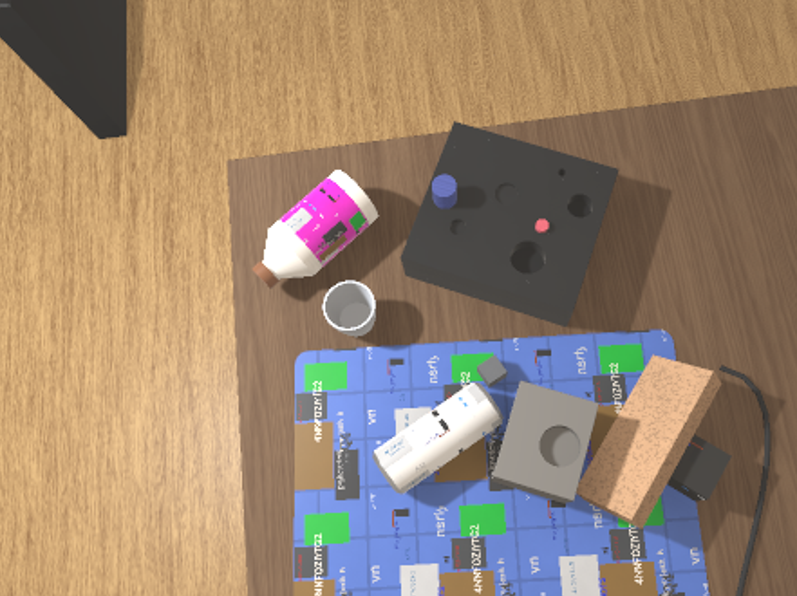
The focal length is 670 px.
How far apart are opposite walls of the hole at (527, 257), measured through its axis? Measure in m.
0.04 m
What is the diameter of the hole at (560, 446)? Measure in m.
0.04 m
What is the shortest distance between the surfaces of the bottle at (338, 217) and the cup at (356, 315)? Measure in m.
0.04 m
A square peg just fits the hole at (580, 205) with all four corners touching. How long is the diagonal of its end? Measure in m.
0.03 m
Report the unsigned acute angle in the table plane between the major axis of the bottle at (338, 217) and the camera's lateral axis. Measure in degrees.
43°
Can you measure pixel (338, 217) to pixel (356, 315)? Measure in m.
0.11 m
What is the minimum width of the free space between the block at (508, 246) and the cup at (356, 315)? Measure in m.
0.05 m
